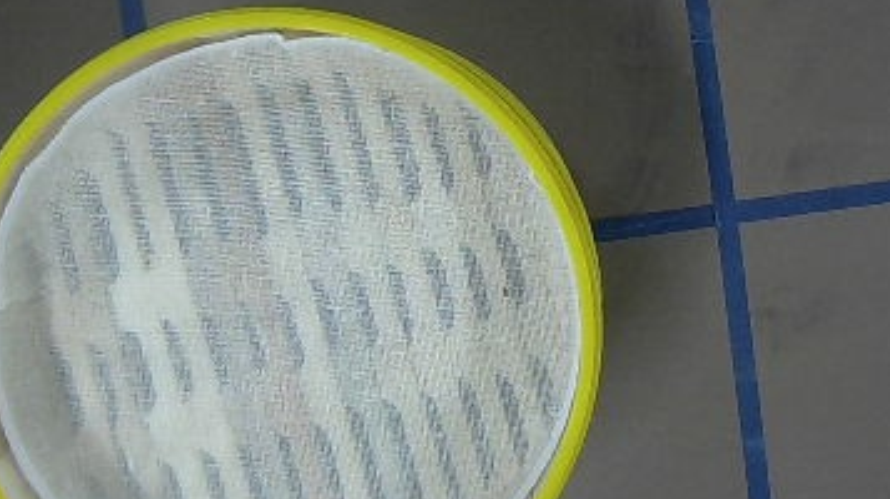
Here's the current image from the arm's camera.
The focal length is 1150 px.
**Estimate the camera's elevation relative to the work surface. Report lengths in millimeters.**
The camera is at 506 mm.

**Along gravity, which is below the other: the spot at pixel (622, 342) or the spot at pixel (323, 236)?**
The spot at pixel (622, 342) is lower.

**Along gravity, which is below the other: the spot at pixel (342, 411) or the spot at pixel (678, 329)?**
The spot at pixel (678, 329) is lower.

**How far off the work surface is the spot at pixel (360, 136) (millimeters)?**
It's 87 mm up.

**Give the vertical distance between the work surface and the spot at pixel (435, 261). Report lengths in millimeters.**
Its height is 86 mm.

